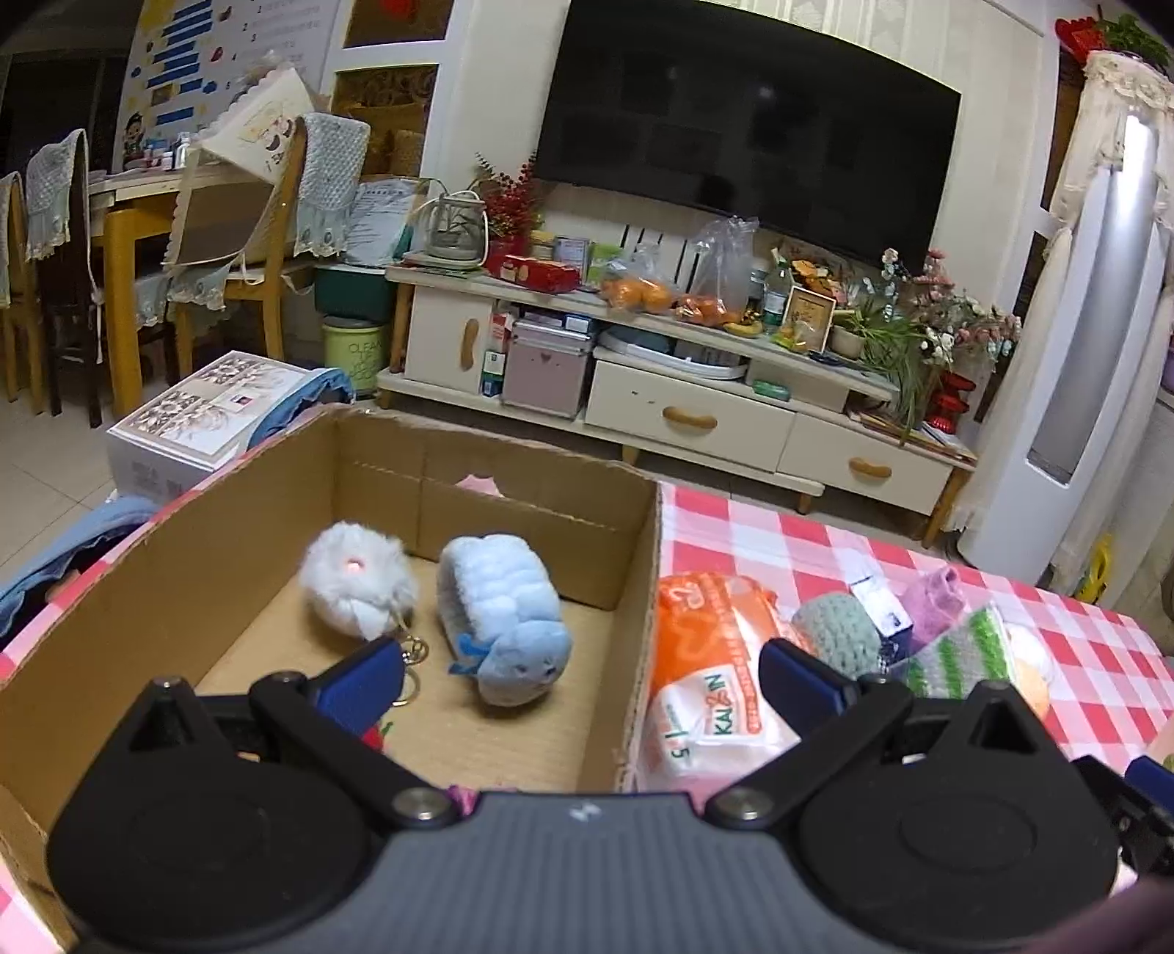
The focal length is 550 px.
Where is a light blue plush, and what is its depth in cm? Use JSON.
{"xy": [507, 617], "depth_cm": 26.2}
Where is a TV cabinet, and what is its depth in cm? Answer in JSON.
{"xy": [698, 397], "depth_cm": 137.3}
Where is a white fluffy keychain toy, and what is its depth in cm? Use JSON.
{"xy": [360, 580], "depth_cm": 26.8}
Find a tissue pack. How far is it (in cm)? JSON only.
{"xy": [705, 698], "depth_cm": 22.7}
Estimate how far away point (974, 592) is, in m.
0.471
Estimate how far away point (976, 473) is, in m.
1.323
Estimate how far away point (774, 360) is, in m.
1.312
